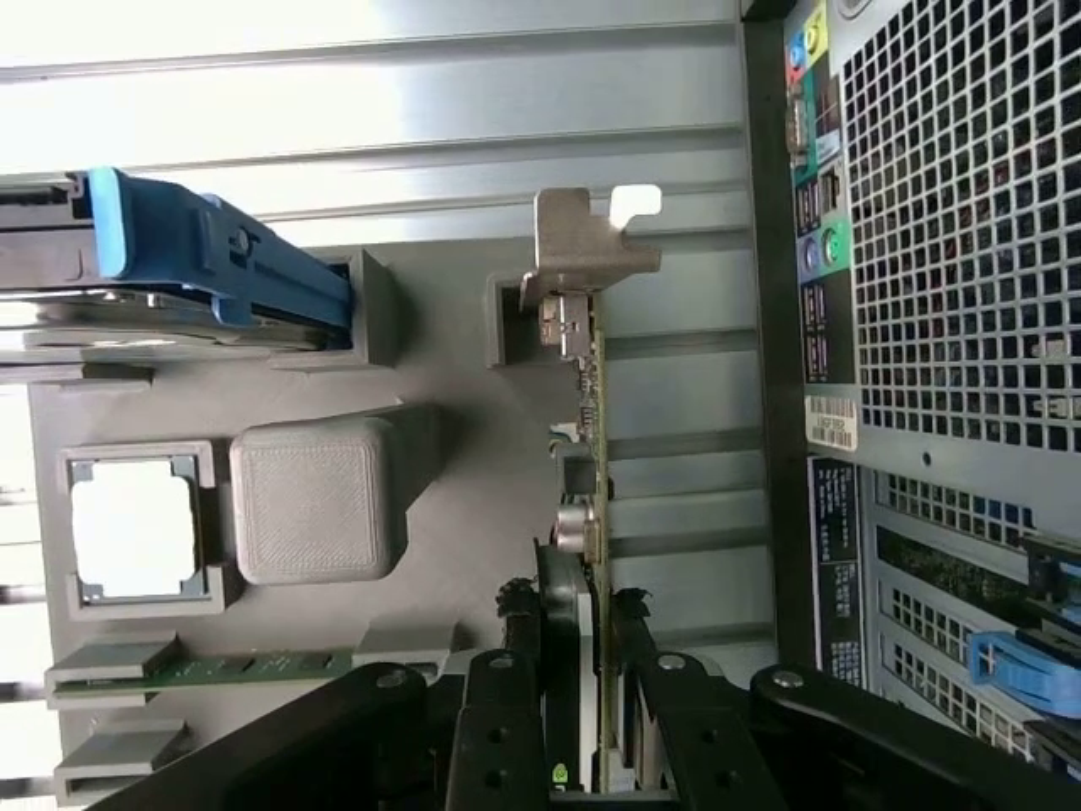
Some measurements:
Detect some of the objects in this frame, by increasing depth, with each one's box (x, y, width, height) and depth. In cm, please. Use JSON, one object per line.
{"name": "gray rounded box", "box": [230, 404, 209, 181], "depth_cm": 11.7}
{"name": "green RAM module", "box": [54, 649, 299, 49], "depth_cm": 24.5}

